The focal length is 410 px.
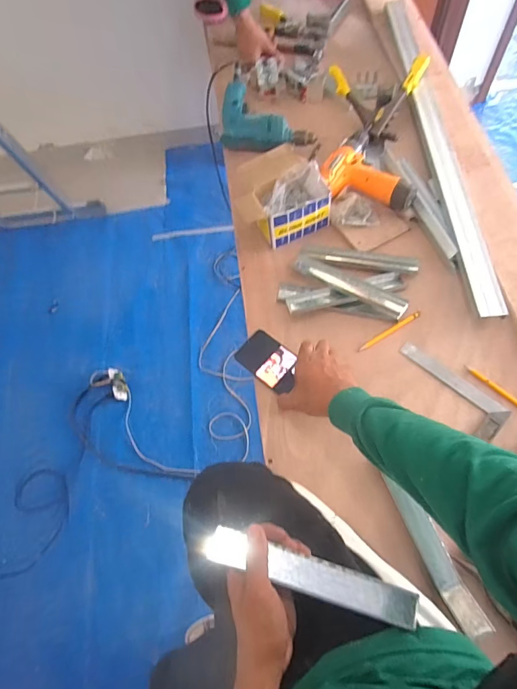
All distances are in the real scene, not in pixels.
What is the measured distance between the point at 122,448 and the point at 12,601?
0.503 m

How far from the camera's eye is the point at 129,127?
1930 millimetres

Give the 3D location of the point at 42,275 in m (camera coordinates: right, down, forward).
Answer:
(-0.843, -0.265, 1.645)

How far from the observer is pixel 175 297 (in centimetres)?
158.0

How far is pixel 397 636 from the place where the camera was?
15.74 inches

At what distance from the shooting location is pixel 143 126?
1.923 m

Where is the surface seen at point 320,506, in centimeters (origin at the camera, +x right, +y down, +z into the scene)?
(8.8, 22.9, 55.8)

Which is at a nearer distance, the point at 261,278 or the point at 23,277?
the point at 261,278

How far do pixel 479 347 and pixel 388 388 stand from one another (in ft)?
0.584

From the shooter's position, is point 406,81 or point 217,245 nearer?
point 406,81

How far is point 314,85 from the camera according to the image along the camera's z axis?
3.257ft

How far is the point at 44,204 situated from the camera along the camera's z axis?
1824 millimetres

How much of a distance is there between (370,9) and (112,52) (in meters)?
1.141

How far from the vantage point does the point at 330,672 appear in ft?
1.274

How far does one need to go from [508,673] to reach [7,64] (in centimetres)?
226.1

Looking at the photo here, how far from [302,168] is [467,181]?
0.356 meters

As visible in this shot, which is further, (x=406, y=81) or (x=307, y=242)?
(x=406, y=81)

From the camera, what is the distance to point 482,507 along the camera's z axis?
1.118ft

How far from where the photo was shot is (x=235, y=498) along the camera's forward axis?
0.545 metres

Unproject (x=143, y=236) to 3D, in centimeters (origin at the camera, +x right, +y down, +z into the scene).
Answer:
(-47.0, -44.3, 172.4)

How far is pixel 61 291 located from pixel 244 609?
4.922 ft

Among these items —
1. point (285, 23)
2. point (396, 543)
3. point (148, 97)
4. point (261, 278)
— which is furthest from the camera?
point (148, 97)

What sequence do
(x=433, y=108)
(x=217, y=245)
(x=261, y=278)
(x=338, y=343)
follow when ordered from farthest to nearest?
(x=217, y=245), (x=433, y=108), (x=261, y=278), (x=338, y=343)
